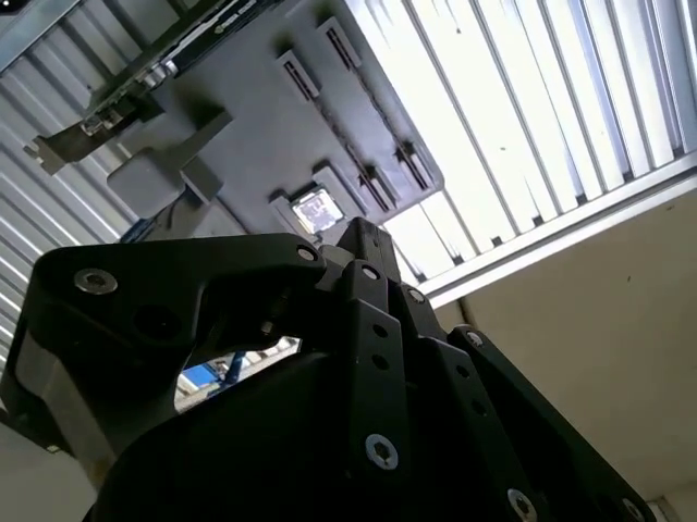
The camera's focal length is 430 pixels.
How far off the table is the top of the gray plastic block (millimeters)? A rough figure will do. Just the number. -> 136
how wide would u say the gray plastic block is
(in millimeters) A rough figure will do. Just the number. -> 28
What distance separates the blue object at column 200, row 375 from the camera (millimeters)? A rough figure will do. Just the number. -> 275
